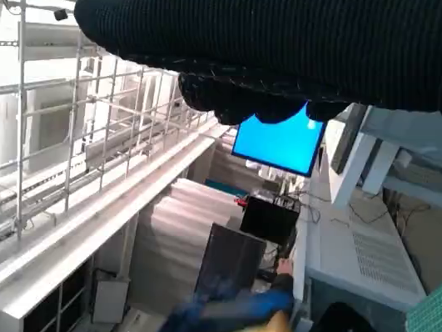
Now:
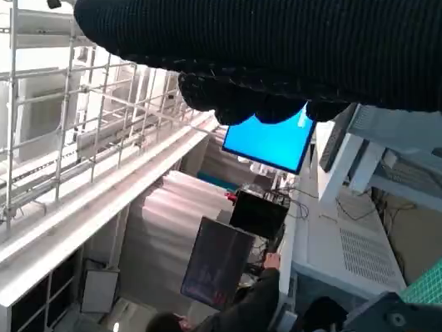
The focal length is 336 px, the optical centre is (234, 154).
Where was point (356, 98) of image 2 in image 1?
on the gripper
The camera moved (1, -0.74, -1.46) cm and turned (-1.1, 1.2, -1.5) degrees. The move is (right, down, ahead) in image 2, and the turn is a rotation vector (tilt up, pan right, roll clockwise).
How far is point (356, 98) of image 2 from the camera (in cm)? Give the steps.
Match in image 1: it moves with the camera, so can't triangulate
Depth ≈ 6.4 cm
